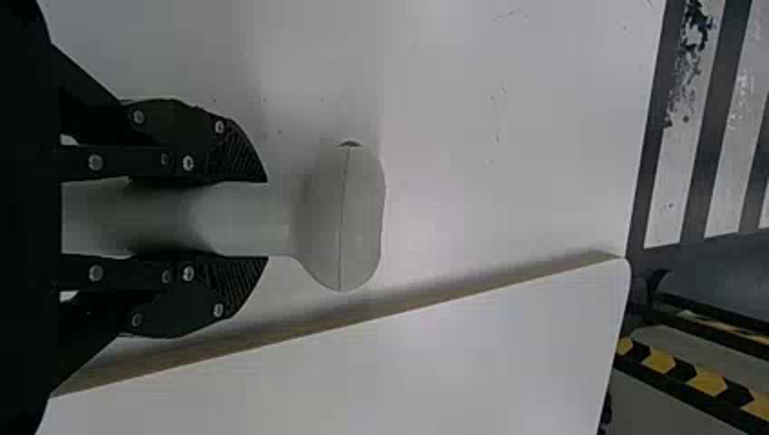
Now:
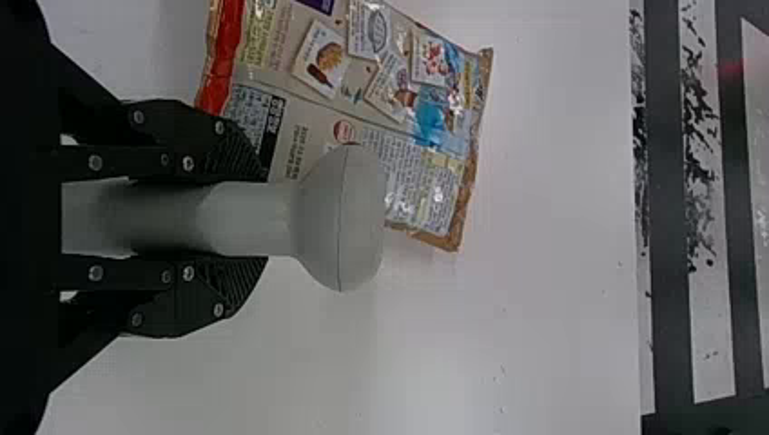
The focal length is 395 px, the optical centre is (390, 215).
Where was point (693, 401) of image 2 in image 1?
[643, 246]
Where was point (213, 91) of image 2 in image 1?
out of view
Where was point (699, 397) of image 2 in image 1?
[648, 243]
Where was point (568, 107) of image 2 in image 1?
out of view
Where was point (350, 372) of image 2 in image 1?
[306, 35]
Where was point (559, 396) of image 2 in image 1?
[562, 139]
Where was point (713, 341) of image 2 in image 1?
[672, 195]
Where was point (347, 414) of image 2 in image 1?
[303, 92]
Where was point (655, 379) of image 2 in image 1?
hidden
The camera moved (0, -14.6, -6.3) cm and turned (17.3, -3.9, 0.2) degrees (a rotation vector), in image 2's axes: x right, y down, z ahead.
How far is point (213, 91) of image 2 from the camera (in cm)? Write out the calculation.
In image 1: out of view, so can't triangulate
Depth ≈ 23.6 cm
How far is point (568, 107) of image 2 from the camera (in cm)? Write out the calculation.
In image 1: out of view, so can't triangulate
Depth ≈ 44.0 cm
